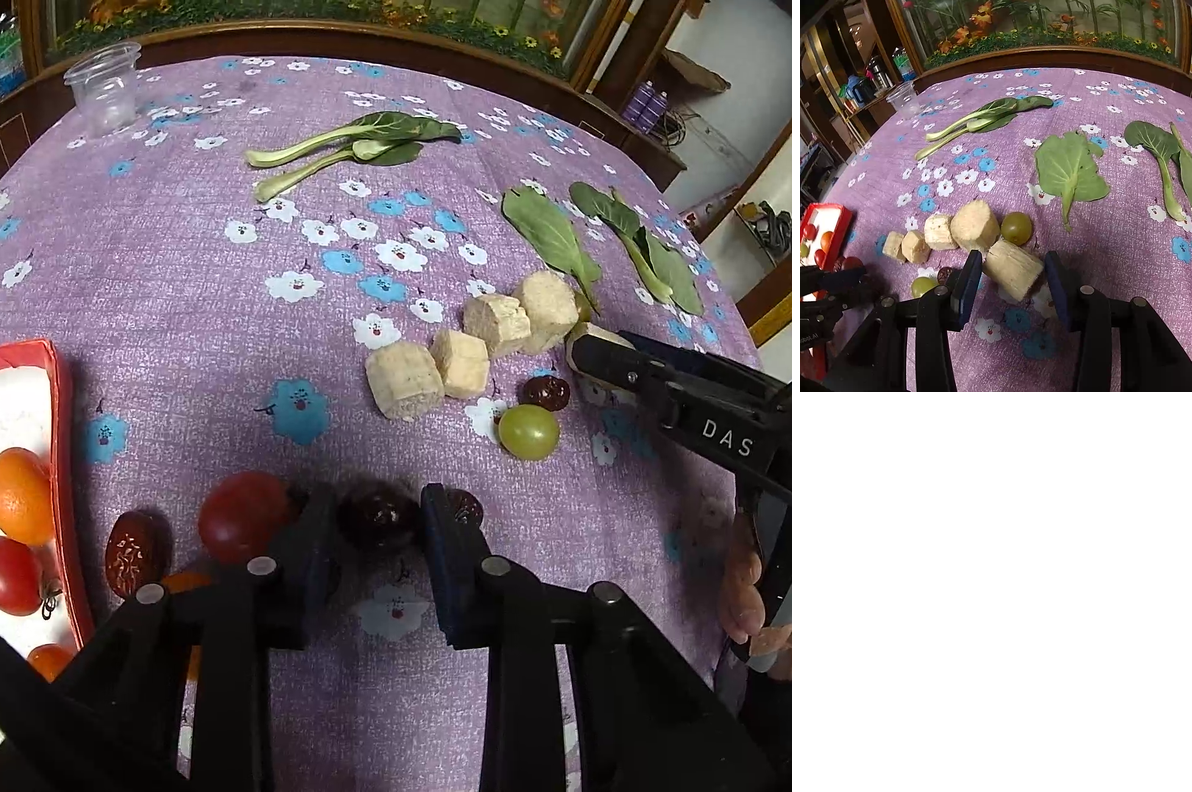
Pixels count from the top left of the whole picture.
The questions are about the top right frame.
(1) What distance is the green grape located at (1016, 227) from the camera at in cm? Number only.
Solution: 13.1
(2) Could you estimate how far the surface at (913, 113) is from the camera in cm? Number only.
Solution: 40.0
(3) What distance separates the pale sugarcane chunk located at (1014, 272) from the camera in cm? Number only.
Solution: 10.6
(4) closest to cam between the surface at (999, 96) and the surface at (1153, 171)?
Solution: surface at (1153, 171)
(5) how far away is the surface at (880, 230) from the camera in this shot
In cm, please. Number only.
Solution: 19.7
